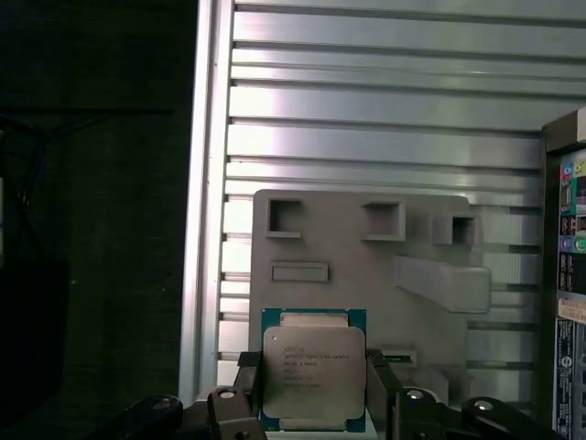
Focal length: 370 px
What's the depth to the point at [232, 60]? Reply in plain English.
Answer: The point at [232, 60] lies at roughly 376 mm from the camera.
Quick one: depth of the grey fixture at pixel [367, 274]? Reply in plain English.
Answer: The distance between the lens and the grey fixture at pixel [367, 274] is 363 mm.
Report the depth value at the point at [518, 419]. Reply in plain English.
Answer: In this image, the depth of the point at [518, 419] is roughly 100 mm.
Which one is less deep in the scene, the slatted table at pixel [385, 128] or the cpu at pixel [313, 364]? Reply in plain English.
Answer: Of the slatted table at pixel [385, 128] and the cpu at pixel [313, 364], the camera is closer to the cpu.
Measure the slatted table at pixel [385, 128] to the grey fixture at pixel [367, 274], straight line. Reply in plain English.
Answer: The vector from the slatted table at pixel [385, 128] to the grey fixture at pixel [367, 274] has a length of 151 mm.
What's the camera's distance to the point at [145, 122]? Reply in plain English.
Answer: From the viewpoint of this photo, the point at [145, 122] is 1208 mm away.
